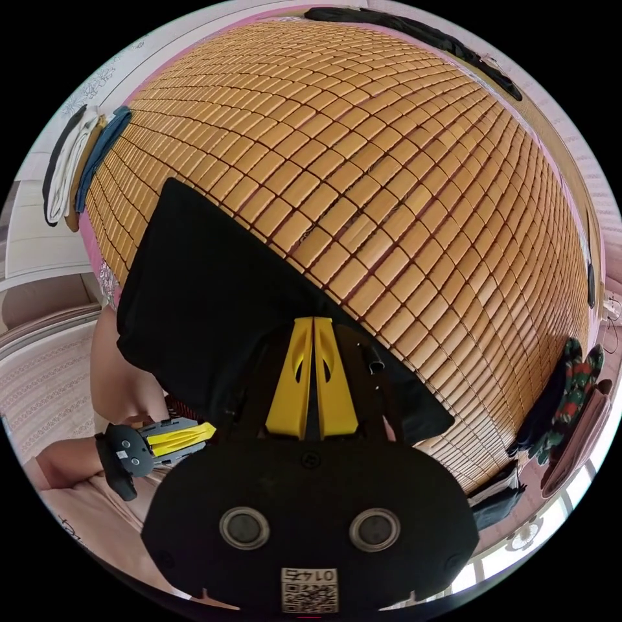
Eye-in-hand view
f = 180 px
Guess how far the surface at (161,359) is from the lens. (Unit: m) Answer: About 0.196 m.
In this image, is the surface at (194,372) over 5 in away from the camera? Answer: Yes.
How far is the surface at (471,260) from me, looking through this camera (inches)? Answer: About 6.4 in.
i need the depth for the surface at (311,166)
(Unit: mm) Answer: About 155 mm.
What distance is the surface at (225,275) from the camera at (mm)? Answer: About 169 mm.
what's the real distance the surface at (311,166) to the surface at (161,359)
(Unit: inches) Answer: About 11.9 in.
